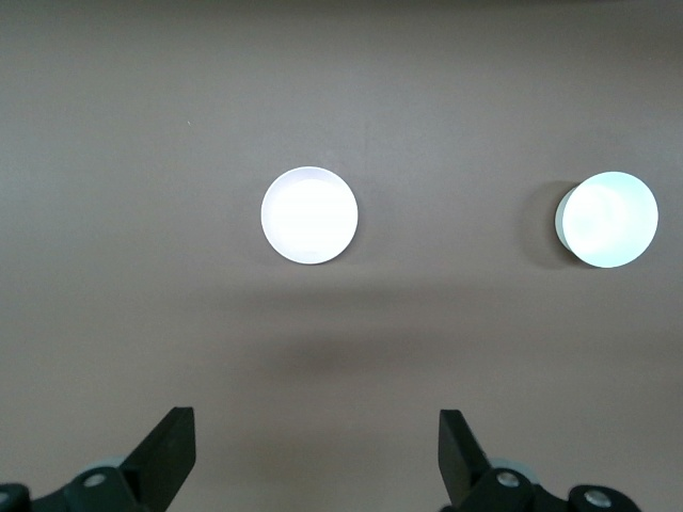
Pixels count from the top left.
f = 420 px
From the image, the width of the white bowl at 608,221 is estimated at 0.121 meters.
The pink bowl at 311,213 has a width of 0.122 meters.
